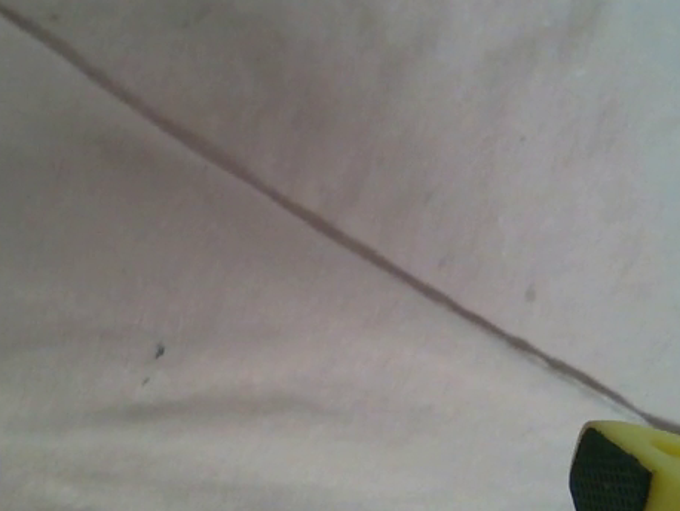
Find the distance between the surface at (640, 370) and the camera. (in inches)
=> 9.4
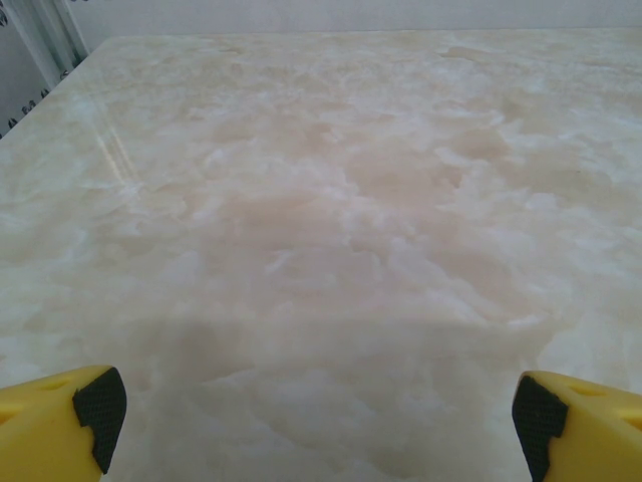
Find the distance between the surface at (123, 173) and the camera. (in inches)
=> 10.3
